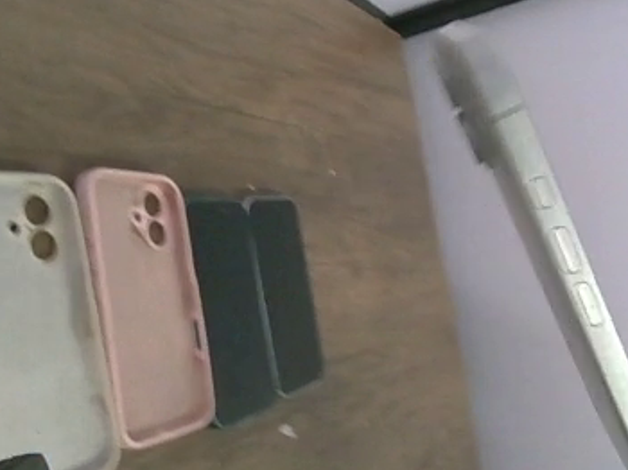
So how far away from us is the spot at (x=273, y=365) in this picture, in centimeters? 50.3
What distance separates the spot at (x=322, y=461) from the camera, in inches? 21.5
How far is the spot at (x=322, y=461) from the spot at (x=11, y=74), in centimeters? 35.1
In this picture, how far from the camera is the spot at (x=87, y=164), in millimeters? 401
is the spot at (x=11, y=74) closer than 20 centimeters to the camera no
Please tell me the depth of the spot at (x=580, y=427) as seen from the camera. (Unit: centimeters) 85.9
